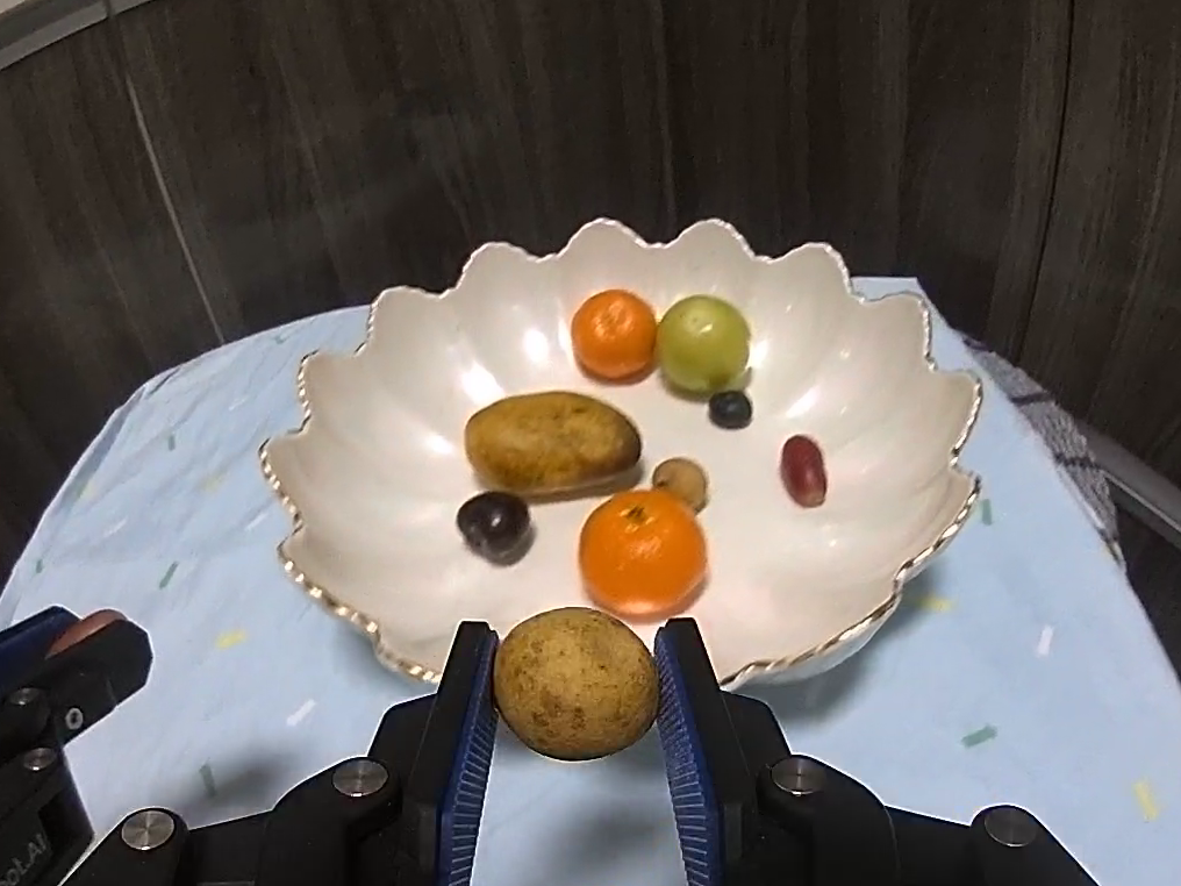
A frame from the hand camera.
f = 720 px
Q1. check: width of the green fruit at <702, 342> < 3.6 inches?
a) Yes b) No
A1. a) Yes

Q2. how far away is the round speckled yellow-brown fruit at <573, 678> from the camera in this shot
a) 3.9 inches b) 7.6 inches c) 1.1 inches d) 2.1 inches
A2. a) 3.9 inches

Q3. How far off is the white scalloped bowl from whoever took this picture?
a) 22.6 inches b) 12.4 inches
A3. b) 12.4 inches

